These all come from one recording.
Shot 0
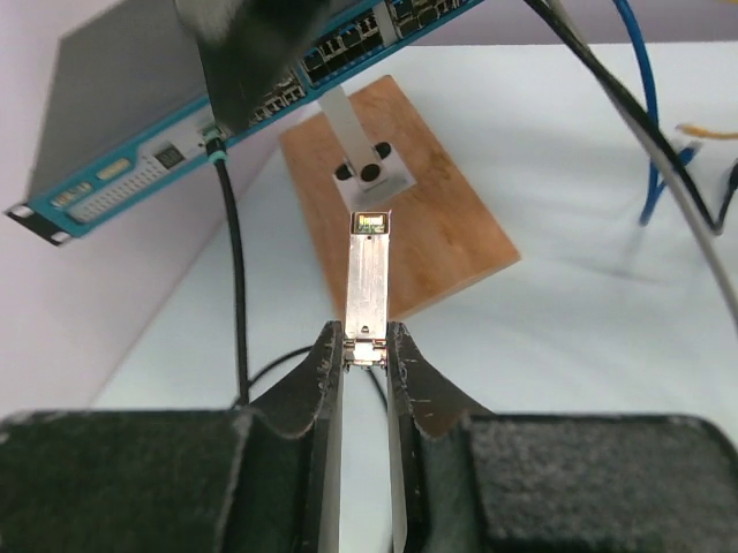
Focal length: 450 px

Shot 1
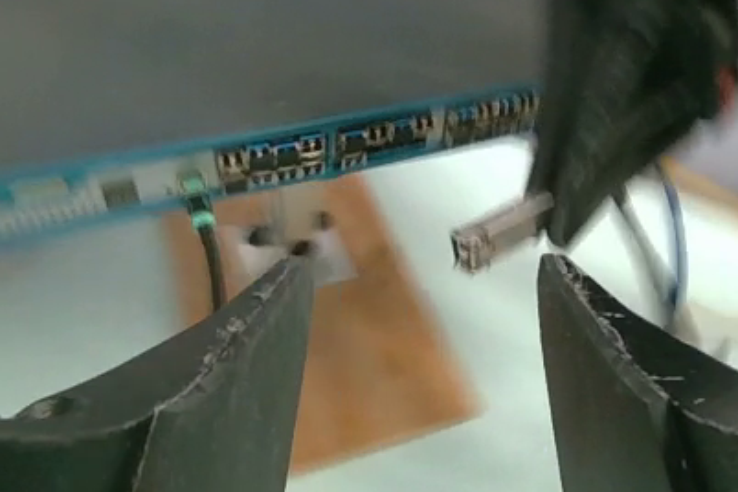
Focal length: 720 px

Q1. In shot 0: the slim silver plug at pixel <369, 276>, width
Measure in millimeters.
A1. 12

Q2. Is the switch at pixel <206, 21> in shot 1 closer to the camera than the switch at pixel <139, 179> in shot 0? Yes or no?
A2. no

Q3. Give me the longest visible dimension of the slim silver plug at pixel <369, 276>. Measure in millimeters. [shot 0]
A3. 50

